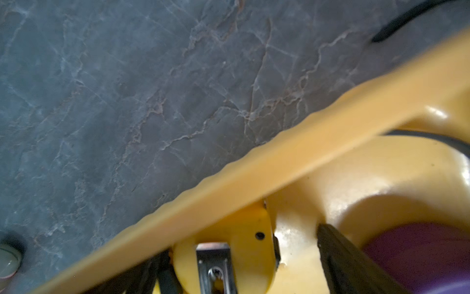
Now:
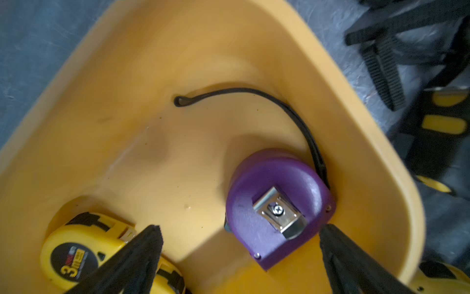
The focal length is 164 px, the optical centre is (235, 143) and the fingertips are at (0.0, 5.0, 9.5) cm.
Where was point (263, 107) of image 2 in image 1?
[441, 163]
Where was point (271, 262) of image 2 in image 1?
out of view
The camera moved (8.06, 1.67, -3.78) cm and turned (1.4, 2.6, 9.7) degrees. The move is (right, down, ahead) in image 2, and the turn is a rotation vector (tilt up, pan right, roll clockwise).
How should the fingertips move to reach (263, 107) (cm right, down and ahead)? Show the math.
Same point in image 1: (441, 163)
Lens distortion: small
Corrected for the turn = (441, 163) rotated by (-1.4, -2.6, -9.7) degrees = (424, 133)
Parallax in x = 424 − 263 = 161 px
Pixels from centre = 424 − 235 = 189 px
Depth = (focal length × move right − pixels from centre × move ahead) ÷ parallax = (164 × 8.06 − 189 × (-3.78)) ÷ 161 = (1321.84 − (-714.42)) ÷ 161 = 2036.26 ÷ 161 = 12.6 cm
Right of the camera ≈ 2.1 cm
Down from the camera ≈ -2.6 cm
Offset = (right, down, depth) − fingertips = (2.1, -2.6, 12.6) − (0.0, 5.0, 9.5) = (2.1, -7.6, 3.1) cm
Would closing now pinch that exact spot? no
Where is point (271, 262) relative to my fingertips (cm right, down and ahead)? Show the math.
Same point in image 1: out of view, so can't triangulate
Estimated depth ≈ 11.4 cm
Right of the camera ≈ 2.5 cm
Down from the camera ≈ 7.7 cm
Offset = (right, down, depth) − fingertips = (2.5, 7.7, 11.4) − (0.0, 5.0, 9.5) = (2.5, 2.7, 1.9) cm
Would closing now pinch that exact spot? no
